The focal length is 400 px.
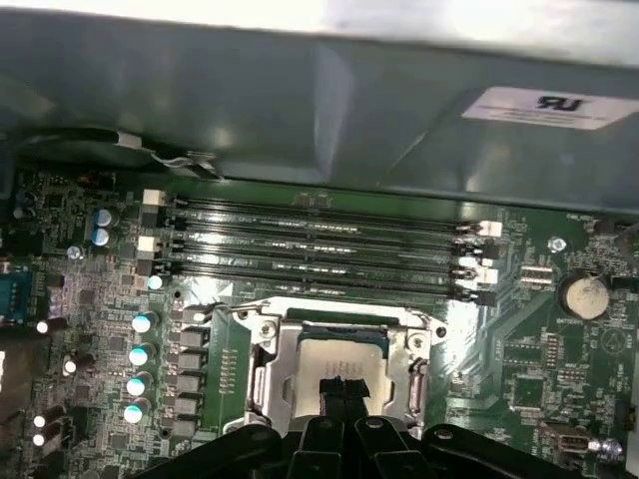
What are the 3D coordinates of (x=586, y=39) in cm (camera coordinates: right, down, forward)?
(4.2, -3.2, 6.1)

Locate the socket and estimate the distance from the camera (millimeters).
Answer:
(268, 344), 185 millimeters

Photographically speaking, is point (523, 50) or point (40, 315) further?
point (40, 315)

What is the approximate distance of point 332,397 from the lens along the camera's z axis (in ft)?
0.467

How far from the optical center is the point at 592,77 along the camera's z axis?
0.217 ft

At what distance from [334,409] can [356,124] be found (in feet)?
0.301

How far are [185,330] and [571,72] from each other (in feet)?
0.565

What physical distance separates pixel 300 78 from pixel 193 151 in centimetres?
9.2

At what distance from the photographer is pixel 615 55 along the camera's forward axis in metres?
0.062

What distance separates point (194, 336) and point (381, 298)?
9.0 centimetres

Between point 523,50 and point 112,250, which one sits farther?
point 112,250

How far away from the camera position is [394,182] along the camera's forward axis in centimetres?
17.4

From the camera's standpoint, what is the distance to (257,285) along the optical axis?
0.623 feet

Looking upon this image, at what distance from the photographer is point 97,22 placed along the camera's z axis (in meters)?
0.070

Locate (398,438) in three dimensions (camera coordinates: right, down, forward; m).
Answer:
(0.022, 0.053, 0.107)

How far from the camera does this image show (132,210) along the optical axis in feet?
0.623

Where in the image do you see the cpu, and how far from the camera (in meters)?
(334, 353), 0.182 meters

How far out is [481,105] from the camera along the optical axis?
0.081m

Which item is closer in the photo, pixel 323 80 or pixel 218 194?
pixel 323 80
